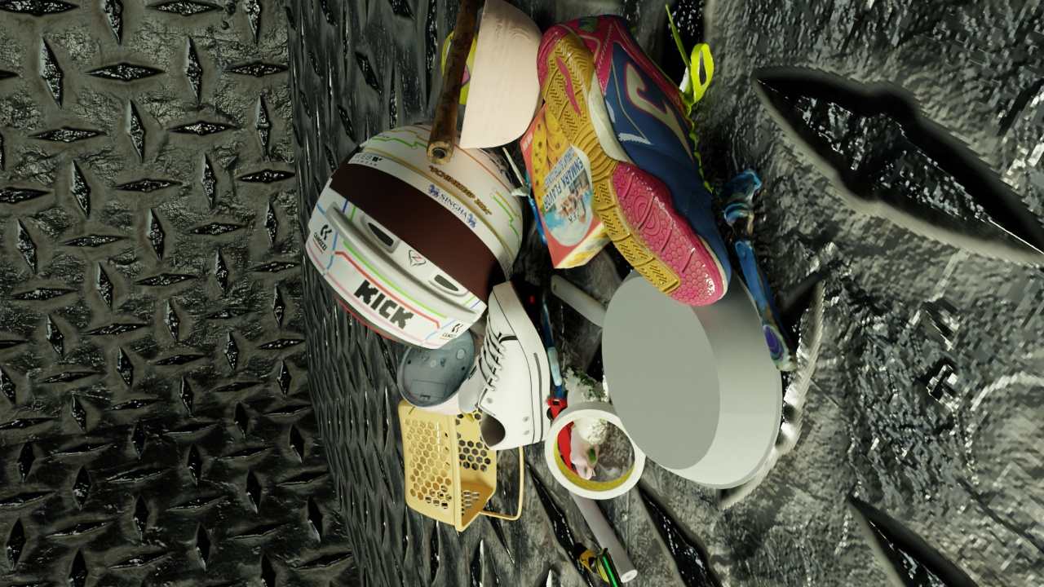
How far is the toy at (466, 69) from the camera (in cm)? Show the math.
Edges: (475, 32), (463, 105)
Actual size across the view ≈ 9.3 cm
Size in the image = sqrt((475 - 463)^2 + (105 - 32)^2) = 74 px
Focal length ≈ 750 px
Depth = focal length * actual size / size in the image = 750 * 9.3 / 74 = 94.3 cm
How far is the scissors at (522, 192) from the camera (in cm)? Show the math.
Edges: (512, 157), (543, 242)
Actual size across the view ≈ 9.4 cm
Size in the image = sqrt((543 - 512)^2 + (242 - 157)^2) = 90 px
Depth = focal length * actual size / size in the image = 750 * 9.4 / 90 = 78.3 cm
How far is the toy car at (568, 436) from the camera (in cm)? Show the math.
Edges: (546, 401), (593, 476)
Actual size across the view ≈ 9.7 cm
Size in the image = sqrt((593 - 546)^2 + (476 - 401)^2) = 89 px
Depth = focal length * actual size / size in the image = 750 * 9.7 / 89 = 81.7 cm
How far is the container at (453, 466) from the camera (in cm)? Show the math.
Edges: (462, 414), (462, 531)
Actual size across the view ≈ 16.1 cm
Size in the image = 531 - 414 = 117 px
Depth = focal length * actual size / size in the image = 750 * 16.1 / 117 = 103.2 cm
